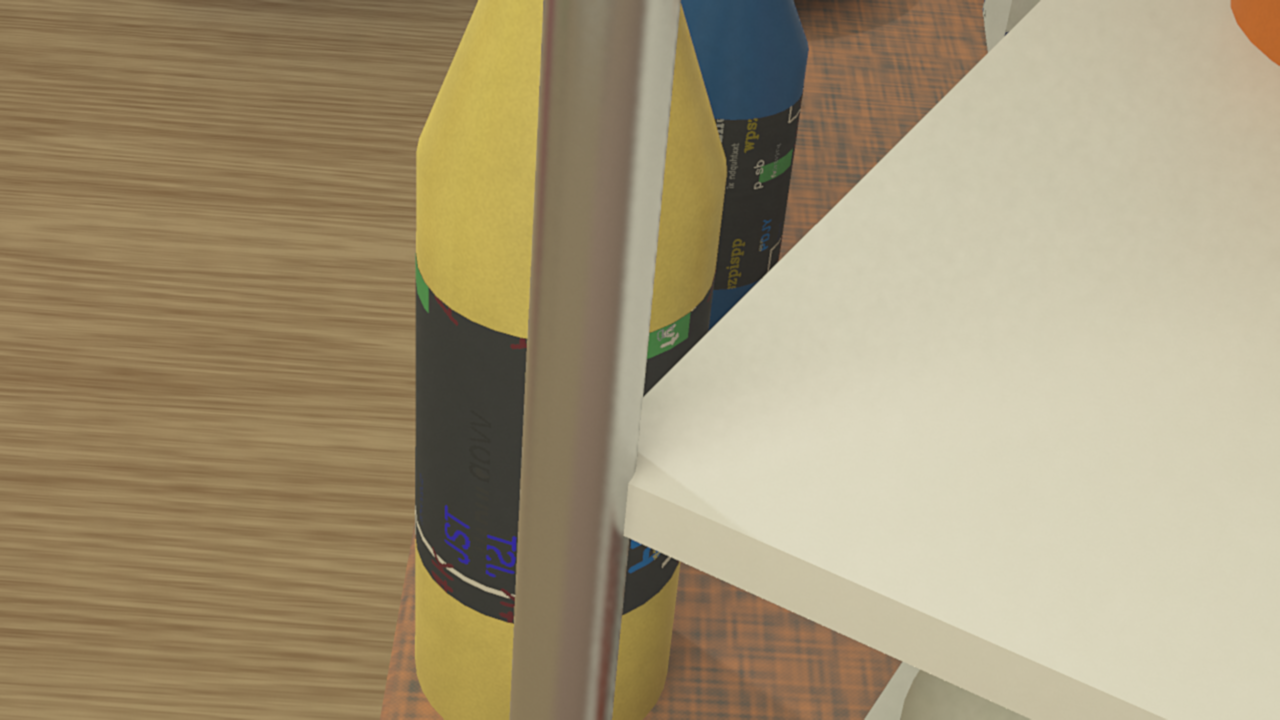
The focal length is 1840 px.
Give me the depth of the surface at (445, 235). 13.6 inches
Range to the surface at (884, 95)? 26.7 inches
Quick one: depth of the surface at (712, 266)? 14.2 inches
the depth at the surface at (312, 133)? 76.3 inches
